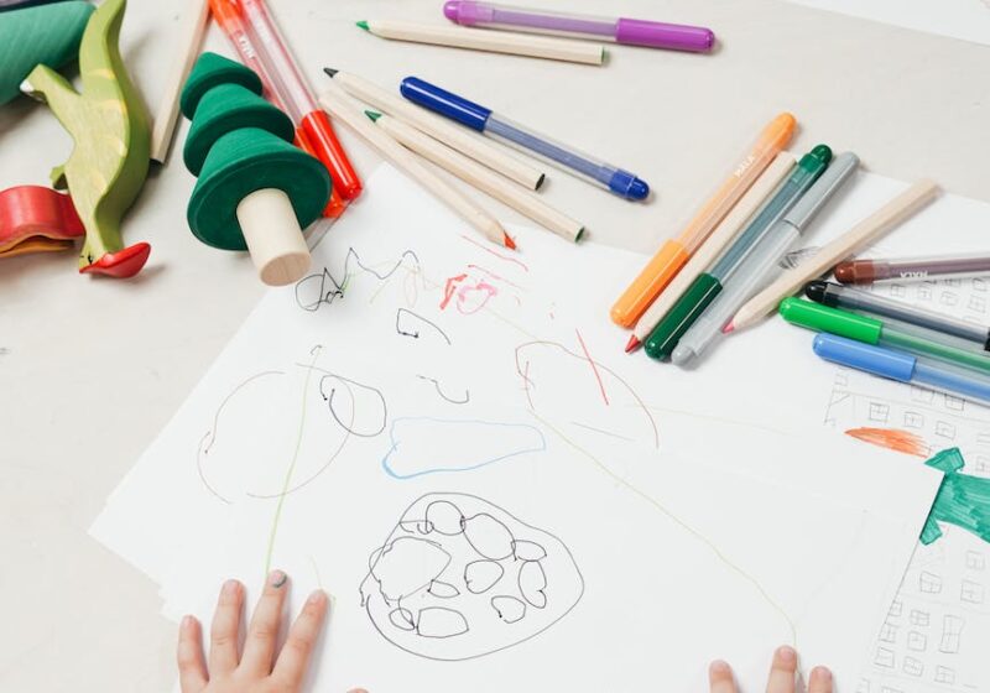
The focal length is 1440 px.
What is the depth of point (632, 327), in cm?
72.2
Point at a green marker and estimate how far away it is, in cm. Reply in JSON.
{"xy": [735, 256], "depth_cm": 72.8}
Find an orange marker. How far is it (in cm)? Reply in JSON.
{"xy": [701, 224], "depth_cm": 73.8}
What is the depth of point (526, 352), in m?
0.72
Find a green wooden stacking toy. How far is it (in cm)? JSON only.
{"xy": [248, 172], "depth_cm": 71.2}
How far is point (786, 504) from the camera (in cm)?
66.5
